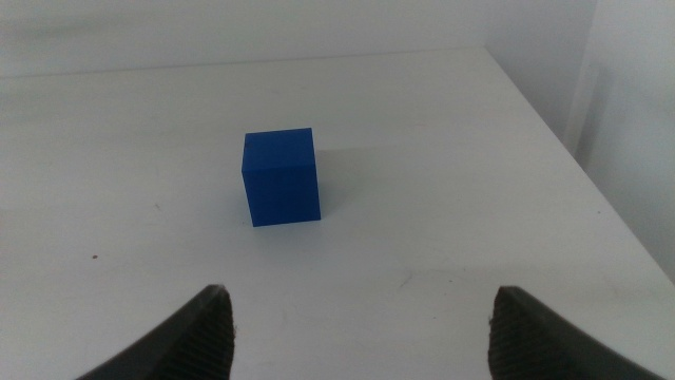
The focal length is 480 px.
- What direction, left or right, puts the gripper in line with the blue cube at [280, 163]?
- left
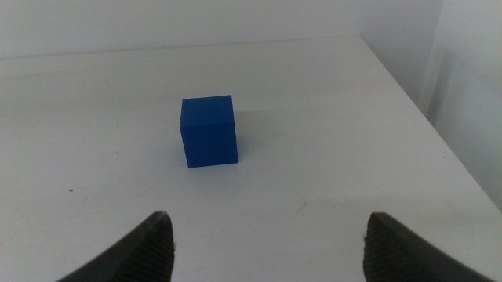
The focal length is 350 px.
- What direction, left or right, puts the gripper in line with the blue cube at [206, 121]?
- left
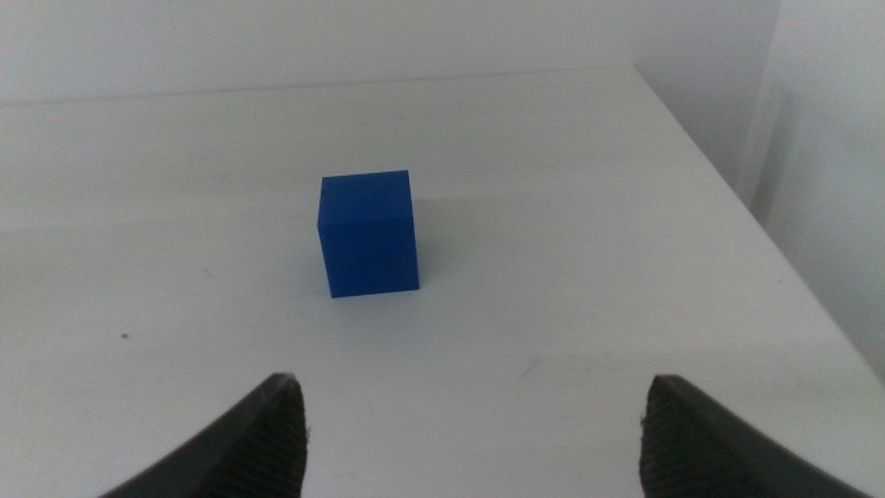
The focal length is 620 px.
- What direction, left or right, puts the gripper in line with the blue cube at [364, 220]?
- left
